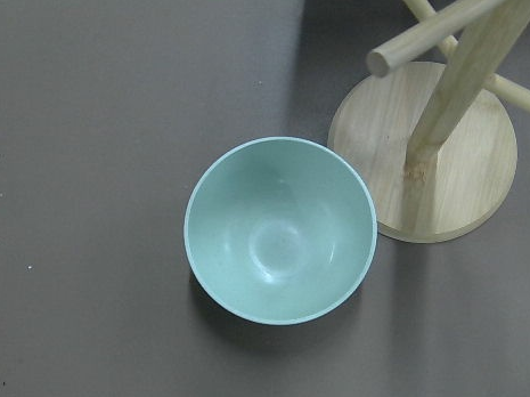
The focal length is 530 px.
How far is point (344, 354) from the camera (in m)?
0.41
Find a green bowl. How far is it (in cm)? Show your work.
Location: (282, 219)
Endpoints: (213, 163), (347, 297)
Apparent size = sqrt((347 - 213)**2 + (297 - 163)**2) = 190 px
Actual size ~ 13.4 cm
Depth = focal length * actual size / apparent size = 530 * 13.4 / 190 = 37.4 cm
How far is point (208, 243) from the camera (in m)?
0.39
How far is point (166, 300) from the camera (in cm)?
41.8
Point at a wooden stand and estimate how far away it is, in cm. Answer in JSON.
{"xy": [423, 129], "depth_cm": 36.6}
